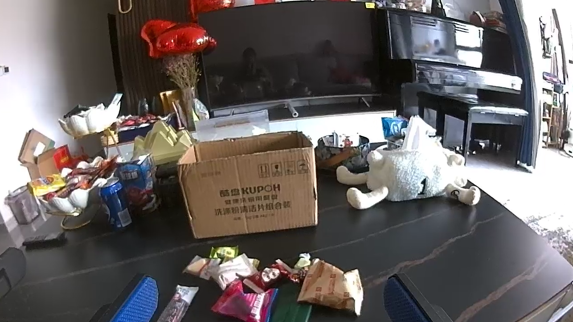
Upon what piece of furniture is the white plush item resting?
The dark table
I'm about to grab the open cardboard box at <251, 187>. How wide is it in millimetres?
231
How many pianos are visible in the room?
There is one piano visible.
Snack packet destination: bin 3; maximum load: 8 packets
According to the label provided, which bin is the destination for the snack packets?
The snack packets should be placed in bin 3.
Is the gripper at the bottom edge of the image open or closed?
Open
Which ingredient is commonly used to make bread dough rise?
Yeast
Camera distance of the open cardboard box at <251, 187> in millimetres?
459
